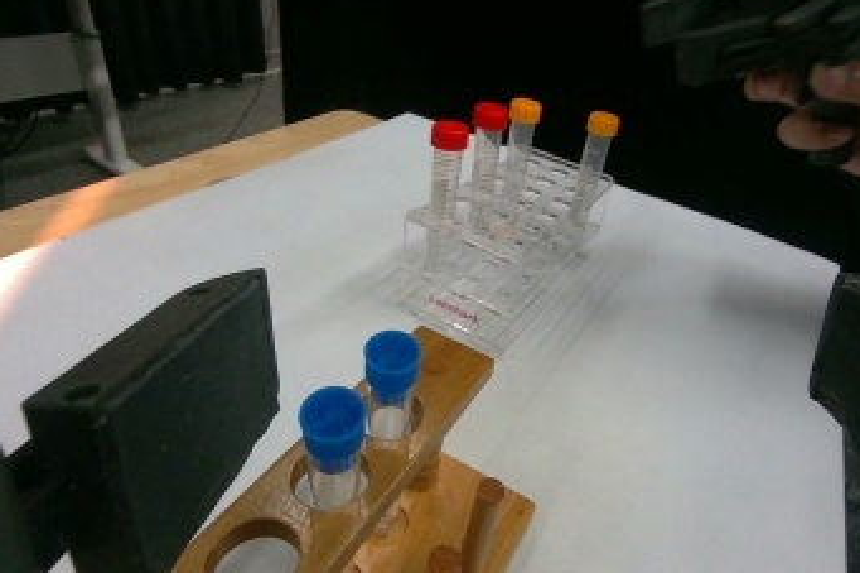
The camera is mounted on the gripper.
Q1. How far away from the viewer does the wooden tube stand sit? Reply in plain English.
A1. Somewhere near 0.15 metres.

Q2. Check whether the blue cap at pixel (x=334, y=407) measures more than 0.03 metres from side to side. Reply YES or NO.
A2. NO

